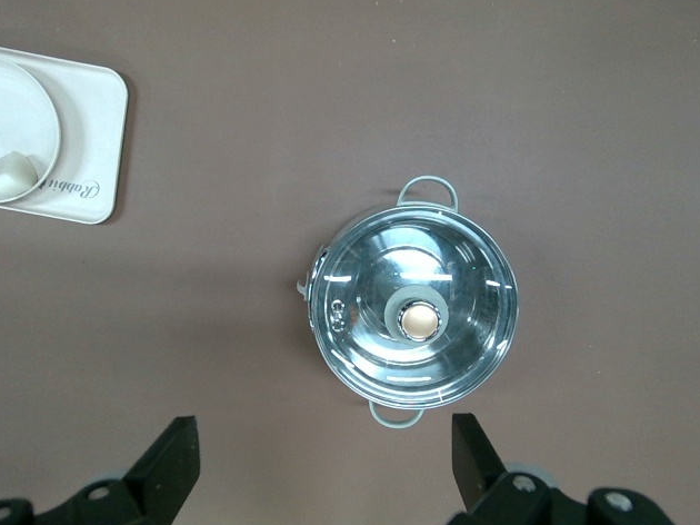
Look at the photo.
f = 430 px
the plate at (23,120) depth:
610 mm
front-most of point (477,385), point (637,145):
point (477,385)
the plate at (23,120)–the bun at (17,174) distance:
86 mm
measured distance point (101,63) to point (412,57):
437 mm
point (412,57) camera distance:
596 mm
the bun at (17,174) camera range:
583 mm
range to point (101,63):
605 mm
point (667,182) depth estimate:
606 mm
